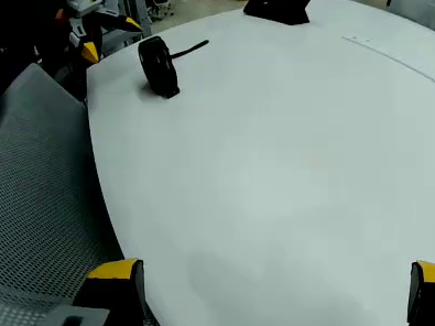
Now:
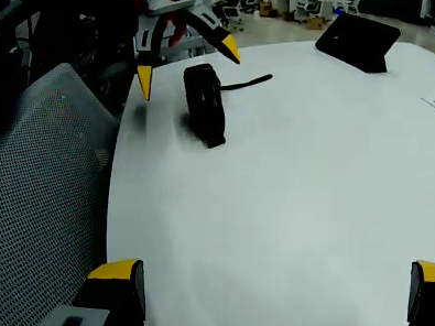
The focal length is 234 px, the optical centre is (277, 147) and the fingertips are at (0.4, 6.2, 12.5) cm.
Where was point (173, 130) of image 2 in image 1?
[135, 95]
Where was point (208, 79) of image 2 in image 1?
[160, 47]
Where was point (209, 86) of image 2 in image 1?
[161, 51]
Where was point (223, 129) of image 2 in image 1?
[177, 83]
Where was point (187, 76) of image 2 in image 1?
[141, 48]
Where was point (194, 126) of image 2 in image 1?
[152, 86]
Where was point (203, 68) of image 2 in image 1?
[153, 40]
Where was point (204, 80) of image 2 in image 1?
[156, 48]
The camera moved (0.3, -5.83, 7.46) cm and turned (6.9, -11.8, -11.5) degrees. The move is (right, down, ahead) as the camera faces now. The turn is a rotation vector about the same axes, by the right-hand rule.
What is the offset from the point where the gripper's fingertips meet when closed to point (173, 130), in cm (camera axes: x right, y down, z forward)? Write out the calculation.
Same point in image 1: (135, 95)
Lens distortion: too large to triangulate
Depth by eye ≈ 30.7 cm
Right of the camera ≈ -14.8 cm
Down from the camera ≈ -2.4 cm
Offset = (right, down, depth) − fingertips = (-14.8, -2.4, 30.7) − (0.4, 6.2, 12.5) = (-15.2, -8.6, 18.2) cm
Would closing now pinch that exact spot? no
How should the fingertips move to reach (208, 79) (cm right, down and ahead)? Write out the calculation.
Same point in image 1: (160, 47)
Lens distortion: too large to triangulate
Depth by eye ≈ 28.5 cm
Right of the camera ≈ -9.0 cm
Down from the camera ≈ -8.8 cm
Offset = (right, down, depth) − fingertips = (-9.0, -8.8, 28.5) − (0.4, 6.2, 12.5) = (-9.4, -15.0, 16.0) cm
Would closing now pinch that exact spot? no
